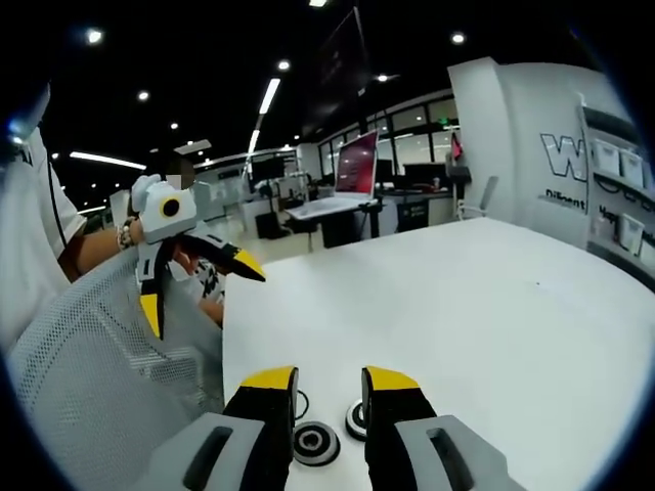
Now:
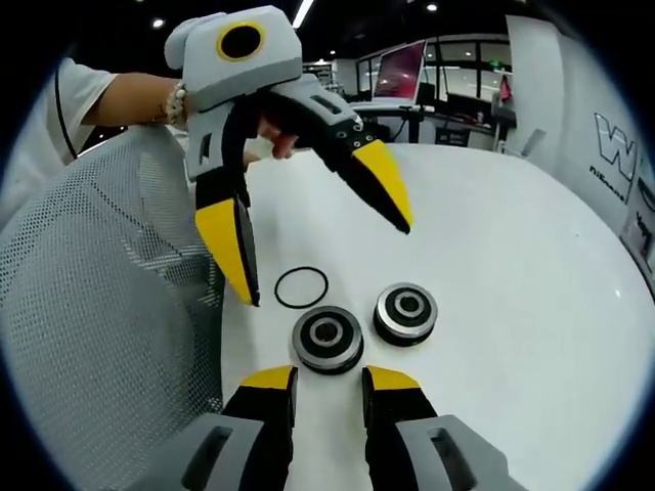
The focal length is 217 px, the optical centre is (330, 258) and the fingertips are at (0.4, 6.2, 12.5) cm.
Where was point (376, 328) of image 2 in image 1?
[348, 431]
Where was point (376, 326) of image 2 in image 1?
[348, 430]
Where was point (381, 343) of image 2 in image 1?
[354, 441]
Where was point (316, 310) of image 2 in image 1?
[301, 425]
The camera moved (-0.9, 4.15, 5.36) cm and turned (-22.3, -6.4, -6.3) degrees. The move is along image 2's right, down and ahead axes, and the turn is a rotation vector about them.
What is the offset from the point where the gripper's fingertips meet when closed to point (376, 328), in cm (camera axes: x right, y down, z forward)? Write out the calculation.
Same point in image 1: (348, 431)
Lens distortion: too large to triangulate
Estimated depth ≈ 13.5 cm
Right of the camera ≈ 3.0 cm
Down from the camera ≈ 4.6 cm
Offset = (right, down, depth) − fingertips = (3.0, 4.6, 13.5) − (0.4, 6.2, 12.5) = (2.6, -1.6, 1.0) cm
Between the fingers? maybe
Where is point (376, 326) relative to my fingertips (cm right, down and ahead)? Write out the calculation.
Same point in image 1: (348, 430)
Lens distortion: too large to triangulate
Estimated depth ≈ 13.5 cm
Right of the camera ≈ 3.0 cm
Down from the camera ≈ 4.4 cm
Offset = (right, down, depth) − fingertips = (3.0, 4.4, 13.5) − (0.4, 6.2, 12.5) = (2.6, -1.8, 1.0) cm
Between the fingers? maybe
